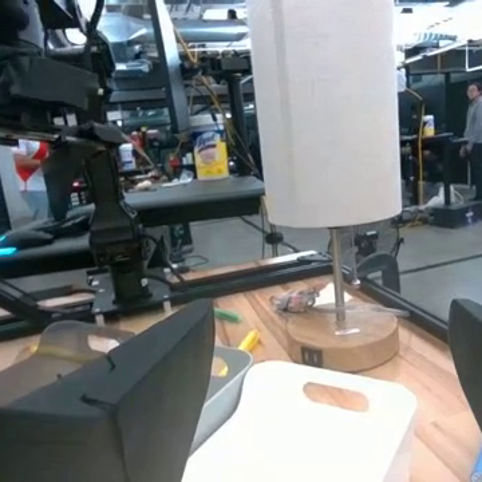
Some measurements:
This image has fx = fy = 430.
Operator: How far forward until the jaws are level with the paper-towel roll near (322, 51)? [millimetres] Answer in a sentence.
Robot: The fingertips would draw even with the paper-towel roll near (322, 51) after a forward move of 330 millimetres.
